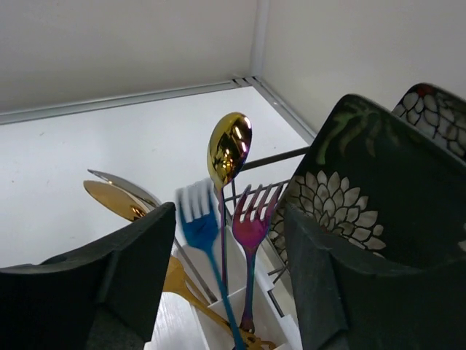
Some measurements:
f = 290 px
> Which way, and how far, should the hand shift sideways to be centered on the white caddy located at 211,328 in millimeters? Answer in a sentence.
The arm's lateral step to align the jaws with the white caddy located at 211,328 is 14mm to the left.
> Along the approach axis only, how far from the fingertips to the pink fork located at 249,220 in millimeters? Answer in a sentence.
The axial distance from the jaws to the pink fork located at 249,220 is 17mm.
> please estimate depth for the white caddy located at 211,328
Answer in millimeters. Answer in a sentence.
The camera sees the white caddy located at 211,328 at a depth of 201mm.
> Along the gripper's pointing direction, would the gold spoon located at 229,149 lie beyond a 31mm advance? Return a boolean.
True
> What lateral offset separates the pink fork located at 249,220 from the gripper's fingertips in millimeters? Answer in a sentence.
The sideways correction needed to align the end effector with the pink fork located at 249,220 is 12mm to the right.
